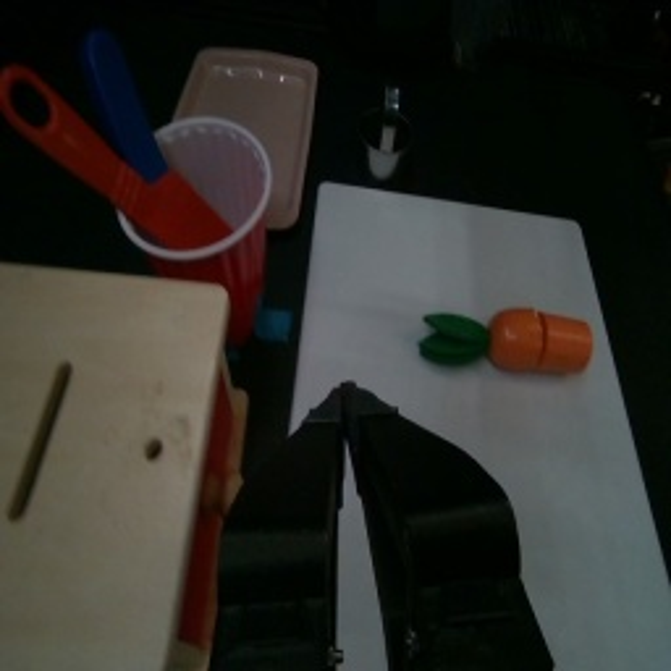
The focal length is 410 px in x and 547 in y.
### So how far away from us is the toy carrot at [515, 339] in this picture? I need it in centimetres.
33.2 cm

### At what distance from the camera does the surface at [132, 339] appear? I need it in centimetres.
24.6 cm

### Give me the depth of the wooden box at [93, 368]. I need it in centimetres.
23.8 cm

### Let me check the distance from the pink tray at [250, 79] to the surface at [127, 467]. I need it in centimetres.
40.7 cm

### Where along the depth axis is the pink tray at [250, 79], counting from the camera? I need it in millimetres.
502 mm

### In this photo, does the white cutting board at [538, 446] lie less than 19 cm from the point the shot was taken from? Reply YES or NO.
NO

